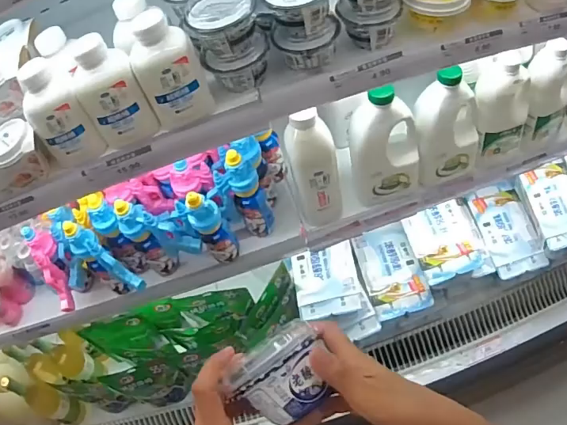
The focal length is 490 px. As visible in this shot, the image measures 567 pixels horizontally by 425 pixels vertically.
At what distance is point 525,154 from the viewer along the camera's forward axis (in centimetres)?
86.3

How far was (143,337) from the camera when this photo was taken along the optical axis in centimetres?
108.1

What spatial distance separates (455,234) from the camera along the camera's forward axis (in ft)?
3.196

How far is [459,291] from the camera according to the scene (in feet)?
3.449

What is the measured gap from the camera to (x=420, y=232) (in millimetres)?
1020

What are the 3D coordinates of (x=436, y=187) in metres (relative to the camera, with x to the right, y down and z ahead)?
(0.285, -0.047, 0.877)

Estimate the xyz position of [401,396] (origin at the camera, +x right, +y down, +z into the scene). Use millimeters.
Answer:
(90, 143, 351)

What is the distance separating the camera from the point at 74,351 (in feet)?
3.481

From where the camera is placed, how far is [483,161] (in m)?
0.844

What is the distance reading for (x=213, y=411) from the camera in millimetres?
356

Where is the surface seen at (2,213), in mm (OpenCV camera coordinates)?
(-392, 3, 600)

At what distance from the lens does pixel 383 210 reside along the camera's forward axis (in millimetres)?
877
